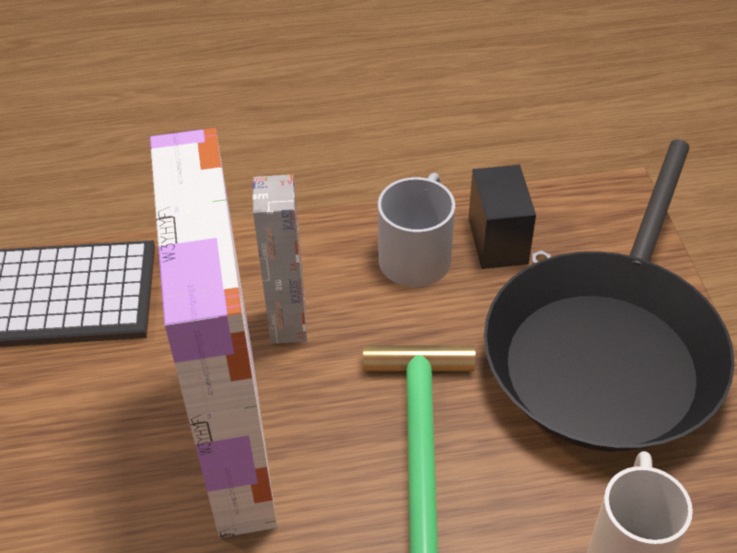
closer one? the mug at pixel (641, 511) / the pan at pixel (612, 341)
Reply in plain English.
The mug is the nearer one.
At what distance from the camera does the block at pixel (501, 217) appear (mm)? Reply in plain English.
It's roughly 1084 millimetres from the lens.
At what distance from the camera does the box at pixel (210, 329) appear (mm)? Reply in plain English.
That's 718 millimetres.
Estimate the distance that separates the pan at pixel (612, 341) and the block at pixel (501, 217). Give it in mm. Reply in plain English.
approx 170 millimetres
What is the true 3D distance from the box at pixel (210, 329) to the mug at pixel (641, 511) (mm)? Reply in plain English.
They're about 425 millimetres apart.
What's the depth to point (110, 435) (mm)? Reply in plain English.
Estimated at 1007 millimetres.
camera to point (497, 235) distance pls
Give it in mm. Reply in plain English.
The camera is 1103 millimetres from point (497, 235).
